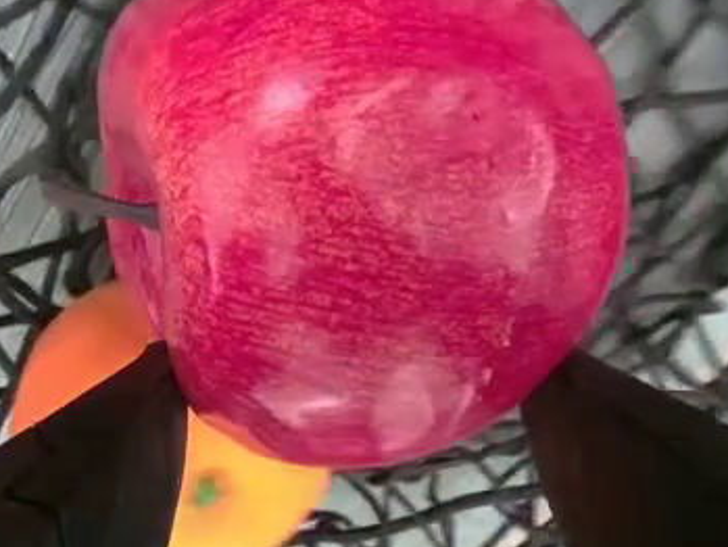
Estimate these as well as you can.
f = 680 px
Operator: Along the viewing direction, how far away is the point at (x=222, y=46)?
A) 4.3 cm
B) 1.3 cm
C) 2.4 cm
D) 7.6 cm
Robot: D
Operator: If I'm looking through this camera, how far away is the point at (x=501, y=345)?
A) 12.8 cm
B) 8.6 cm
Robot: B
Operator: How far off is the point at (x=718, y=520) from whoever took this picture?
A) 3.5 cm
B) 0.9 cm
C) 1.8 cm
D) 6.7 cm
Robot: D
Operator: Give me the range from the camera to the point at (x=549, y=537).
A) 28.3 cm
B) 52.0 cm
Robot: A
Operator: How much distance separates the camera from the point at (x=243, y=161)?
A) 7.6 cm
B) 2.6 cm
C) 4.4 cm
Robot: A
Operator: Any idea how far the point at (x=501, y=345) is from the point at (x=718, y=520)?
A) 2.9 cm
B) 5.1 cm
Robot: A
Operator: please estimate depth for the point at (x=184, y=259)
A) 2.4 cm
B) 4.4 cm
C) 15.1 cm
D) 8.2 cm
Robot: D
